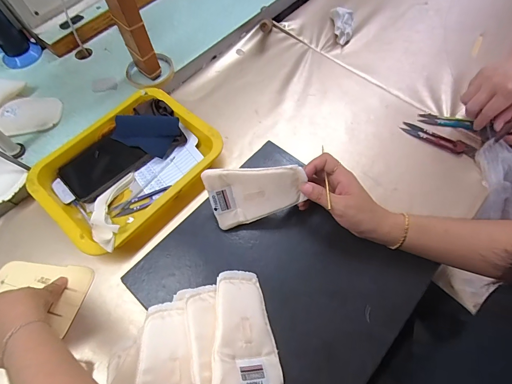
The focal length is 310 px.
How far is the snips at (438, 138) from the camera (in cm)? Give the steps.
Edges: (400, 127), (475, 153)
Physical size ≈ 13.6 cm
Apparent size = √((475 - 400)² + (153 - 127)²) = 79 px
Depth = focal length · physical size / apparent size = 310 · 13.6 / 79 = 53.4 cm
